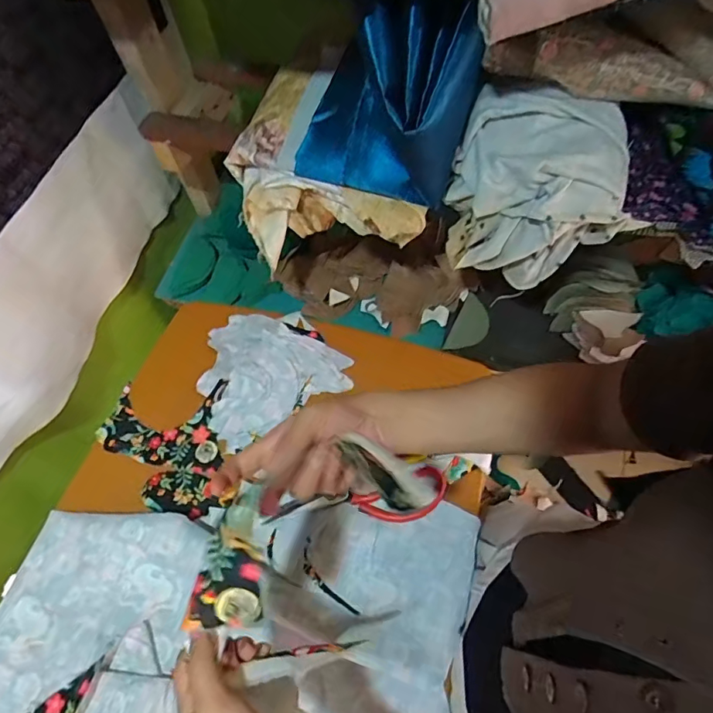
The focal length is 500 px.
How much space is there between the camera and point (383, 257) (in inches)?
33.31

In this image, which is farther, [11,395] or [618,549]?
[11,395]

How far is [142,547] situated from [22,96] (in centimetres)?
56.2

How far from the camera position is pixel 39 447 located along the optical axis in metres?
0.803

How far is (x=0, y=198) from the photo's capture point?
610 mm

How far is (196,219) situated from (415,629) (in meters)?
0.809

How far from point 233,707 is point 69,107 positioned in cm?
72.9

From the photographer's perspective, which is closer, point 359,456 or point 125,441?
point 359,456

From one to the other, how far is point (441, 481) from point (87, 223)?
25.00 inches

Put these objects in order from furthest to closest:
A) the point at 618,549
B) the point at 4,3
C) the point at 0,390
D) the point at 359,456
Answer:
the point at 0,390 > the point at 4,3 > the point at 359,456 > the point at 618,549

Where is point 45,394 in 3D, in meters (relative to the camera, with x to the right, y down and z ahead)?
(-0.458, 0.055, 0.733)

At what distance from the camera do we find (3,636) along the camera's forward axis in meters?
0.537

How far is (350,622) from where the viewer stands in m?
0.505

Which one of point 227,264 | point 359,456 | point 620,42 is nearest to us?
point 359,456

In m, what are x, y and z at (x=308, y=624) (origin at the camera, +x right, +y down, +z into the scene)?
(-0.047, 0.265, 0.493)

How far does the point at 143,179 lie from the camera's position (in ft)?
2.807

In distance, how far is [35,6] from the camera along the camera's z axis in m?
0.592

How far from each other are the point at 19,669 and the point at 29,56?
2.297ft

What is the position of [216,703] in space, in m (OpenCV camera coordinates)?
(-0.086, 0.213, 0.306)

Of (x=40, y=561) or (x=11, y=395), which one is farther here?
(x=11, y=395)

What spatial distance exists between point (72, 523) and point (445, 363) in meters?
0.493

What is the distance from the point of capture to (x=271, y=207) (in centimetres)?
62.1

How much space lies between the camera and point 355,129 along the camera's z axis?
1.882 feet
